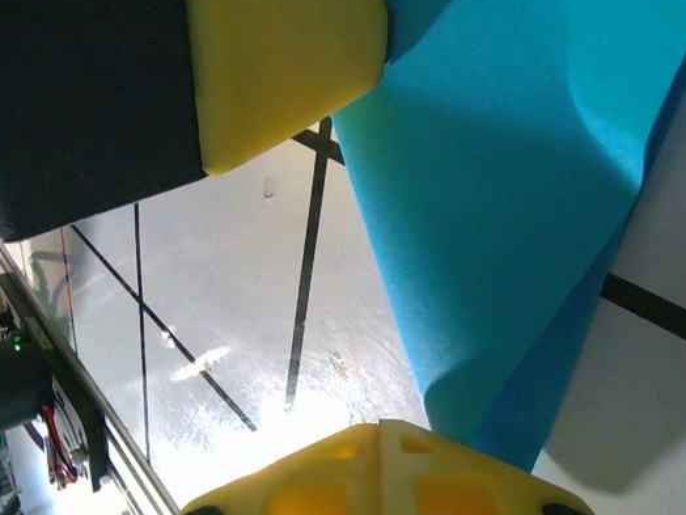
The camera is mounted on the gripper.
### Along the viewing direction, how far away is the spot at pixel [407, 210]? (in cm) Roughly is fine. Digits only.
10

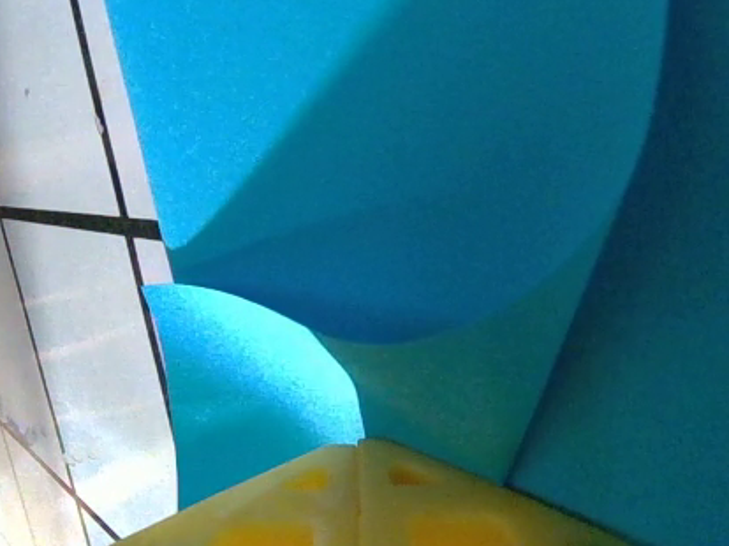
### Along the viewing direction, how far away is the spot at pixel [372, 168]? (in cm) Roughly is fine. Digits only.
8

